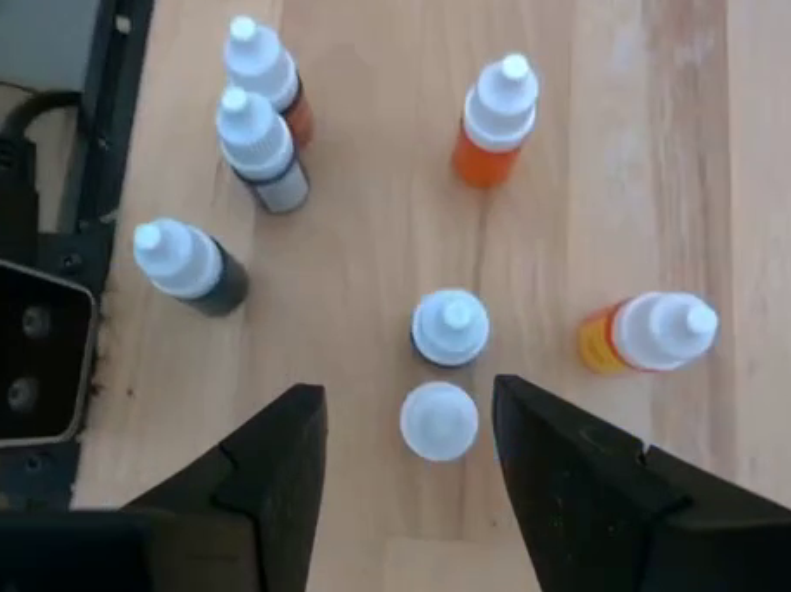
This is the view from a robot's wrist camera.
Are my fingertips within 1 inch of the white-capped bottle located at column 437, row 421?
Yes
